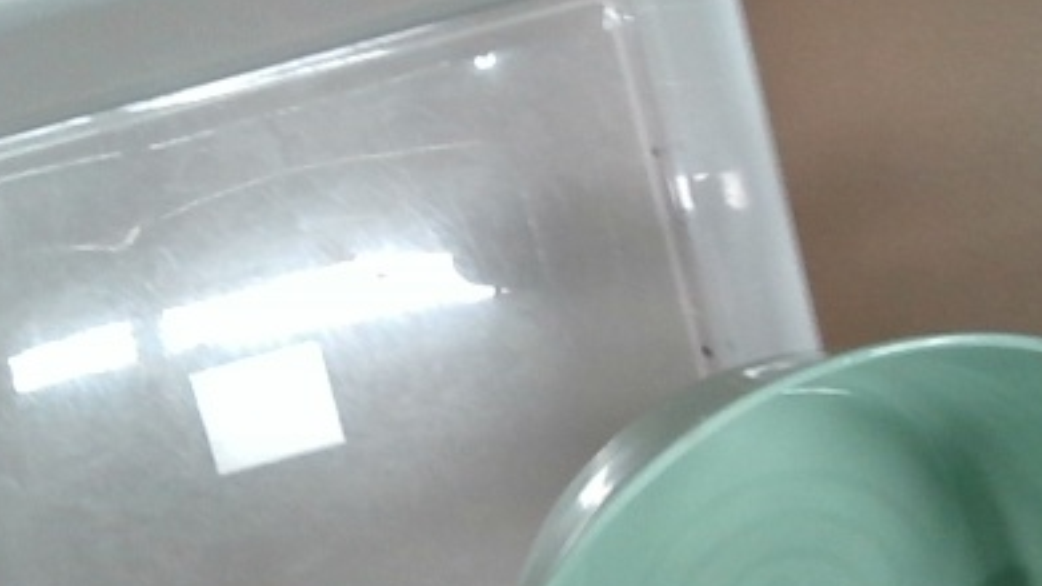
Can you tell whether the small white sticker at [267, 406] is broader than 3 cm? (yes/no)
Yes

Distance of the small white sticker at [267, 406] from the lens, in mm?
355 mm from the camera.

